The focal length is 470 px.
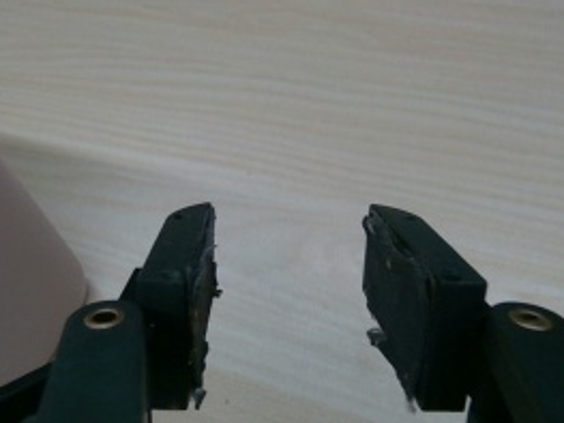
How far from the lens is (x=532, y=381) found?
59mm

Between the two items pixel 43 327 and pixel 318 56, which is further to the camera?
pixel 318 56

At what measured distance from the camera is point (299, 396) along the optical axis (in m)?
0.181

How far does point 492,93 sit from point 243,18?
175 mm

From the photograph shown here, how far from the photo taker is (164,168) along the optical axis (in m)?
0.254

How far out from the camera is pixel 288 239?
0.223m

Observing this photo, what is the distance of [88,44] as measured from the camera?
0.330m

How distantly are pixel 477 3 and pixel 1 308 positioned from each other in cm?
33.8

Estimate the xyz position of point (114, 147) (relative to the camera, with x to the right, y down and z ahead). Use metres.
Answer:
(-0.098, -0.038, 0.266)

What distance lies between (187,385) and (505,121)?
0.241 m

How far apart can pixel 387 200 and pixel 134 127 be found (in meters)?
0.153

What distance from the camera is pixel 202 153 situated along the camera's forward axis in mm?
259

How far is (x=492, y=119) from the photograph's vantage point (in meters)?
0.262

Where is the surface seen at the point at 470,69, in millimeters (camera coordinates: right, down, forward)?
(113, -85, 287)

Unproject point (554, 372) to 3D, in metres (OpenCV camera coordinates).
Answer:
(0.034, 0.020, 0.060)

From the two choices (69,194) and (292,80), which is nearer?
(69,194)

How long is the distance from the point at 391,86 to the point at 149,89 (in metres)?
0.151

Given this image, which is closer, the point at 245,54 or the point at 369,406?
the point at 369,406

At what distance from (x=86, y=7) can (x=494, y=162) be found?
1.043 ft

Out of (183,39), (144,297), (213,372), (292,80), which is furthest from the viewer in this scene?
(183,39)

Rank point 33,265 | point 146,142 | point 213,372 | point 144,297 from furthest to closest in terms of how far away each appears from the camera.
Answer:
point 146,142
point 213,372
point 33,265
point 144,297

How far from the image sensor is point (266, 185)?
0.798ft

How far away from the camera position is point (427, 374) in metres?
0.077
